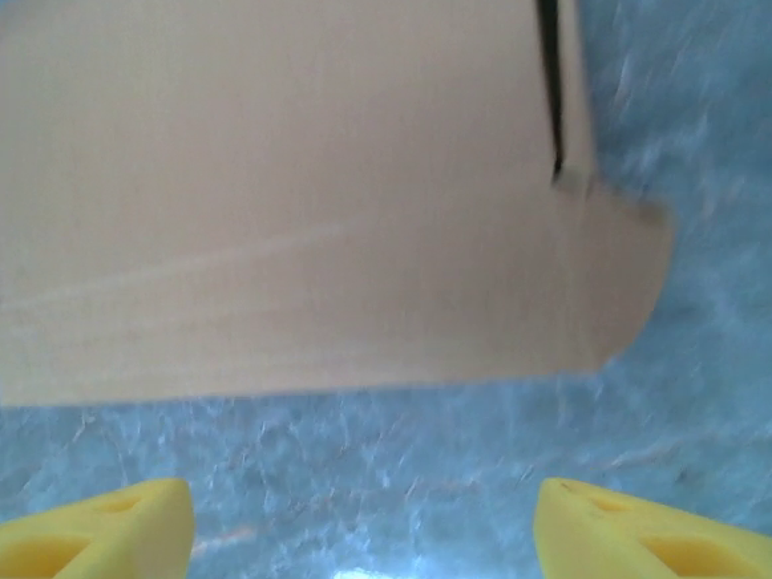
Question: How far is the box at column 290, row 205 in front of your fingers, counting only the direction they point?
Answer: 10.3 centimetres.

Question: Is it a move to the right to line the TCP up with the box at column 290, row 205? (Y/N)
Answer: N.

